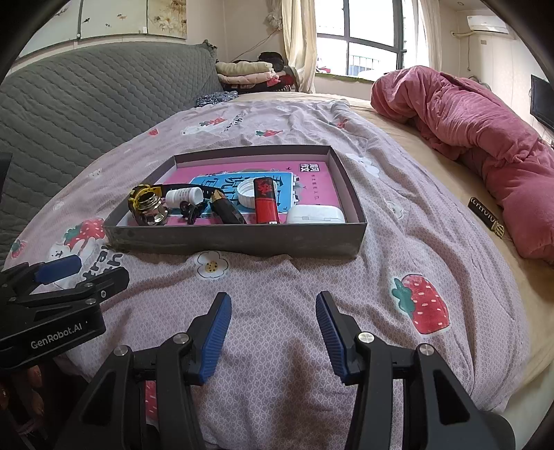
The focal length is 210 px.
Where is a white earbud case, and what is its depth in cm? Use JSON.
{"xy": [316, 215], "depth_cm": 20.0}
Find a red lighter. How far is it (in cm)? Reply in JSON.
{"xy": [266, 201], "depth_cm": 22.2}
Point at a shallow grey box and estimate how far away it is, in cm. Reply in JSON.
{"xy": [235, 239], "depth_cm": 19.3}
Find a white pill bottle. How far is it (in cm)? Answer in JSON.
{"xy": [184, 196], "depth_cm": 24.4}
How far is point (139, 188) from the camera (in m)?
0.245
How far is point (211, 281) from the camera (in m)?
0.191
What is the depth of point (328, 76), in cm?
210.3
